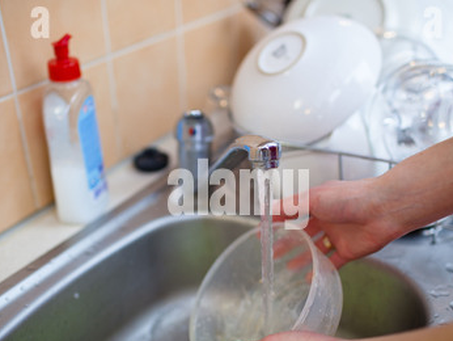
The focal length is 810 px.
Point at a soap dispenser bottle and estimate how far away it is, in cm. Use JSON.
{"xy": [73, 140], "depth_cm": 91.1}
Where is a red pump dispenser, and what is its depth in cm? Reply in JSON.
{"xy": [63, 63], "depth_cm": 88.1}
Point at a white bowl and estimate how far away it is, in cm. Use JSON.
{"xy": [305, 79], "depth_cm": 91.7}
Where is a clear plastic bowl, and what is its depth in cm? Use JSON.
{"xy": [248, 298], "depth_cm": 95.2}
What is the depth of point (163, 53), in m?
1.093
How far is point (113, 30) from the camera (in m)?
0.994
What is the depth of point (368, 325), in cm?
95.8
